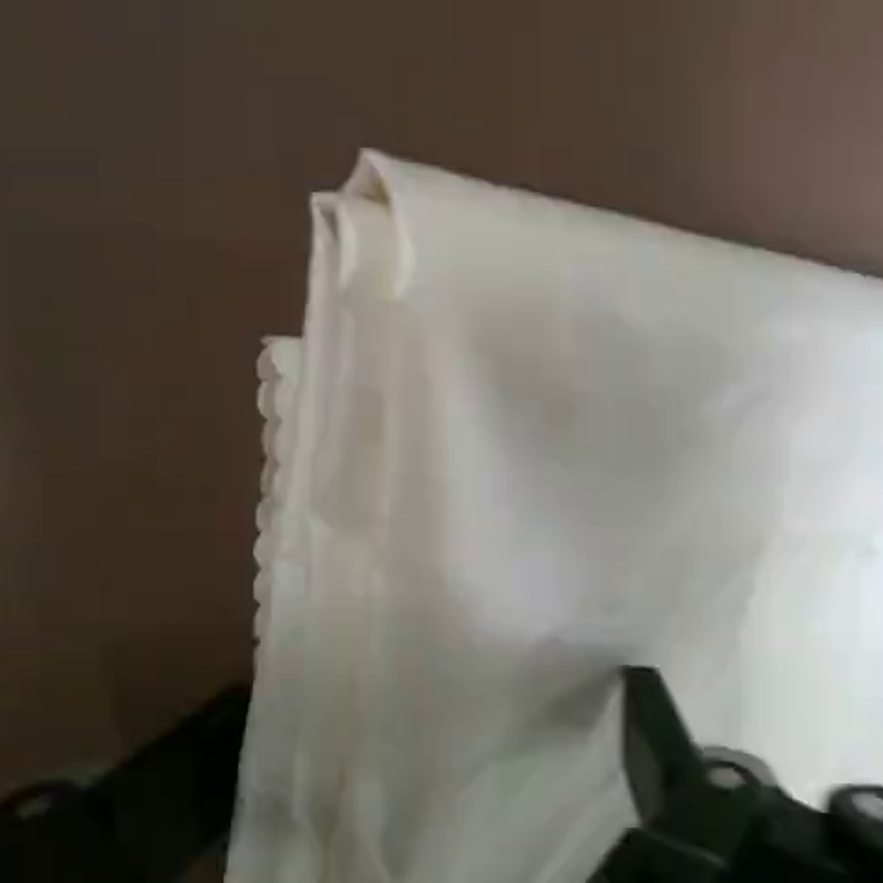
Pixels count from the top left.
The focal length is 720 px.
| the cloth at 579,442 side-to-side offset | 2.6 cm right |
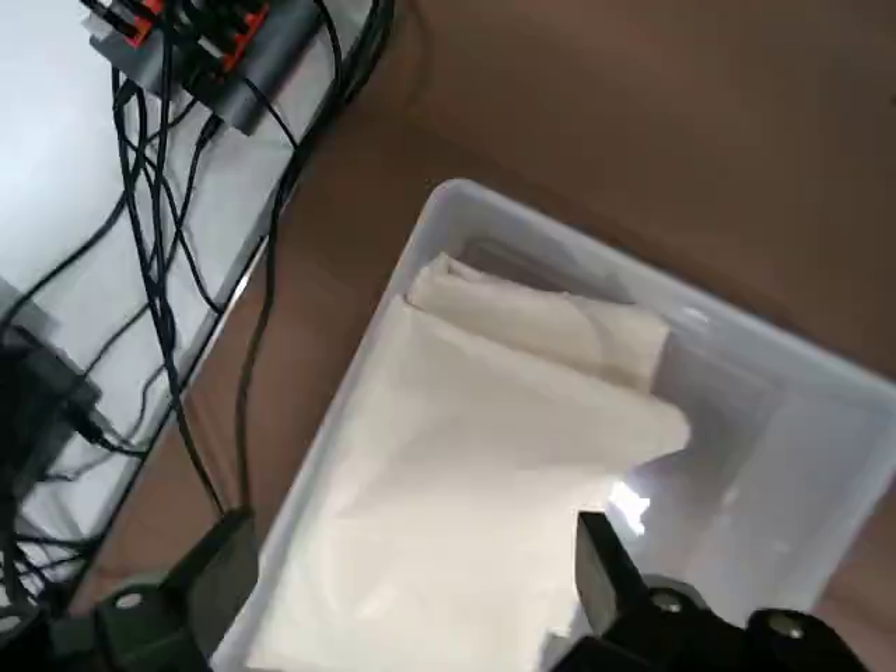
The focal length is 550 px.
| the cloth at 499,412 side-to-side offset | 3.1 cm right |
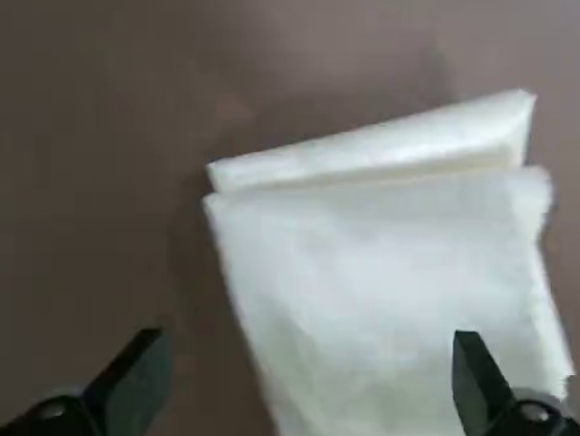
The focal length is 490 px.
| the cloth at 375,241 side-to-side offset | 2.4 cm right |
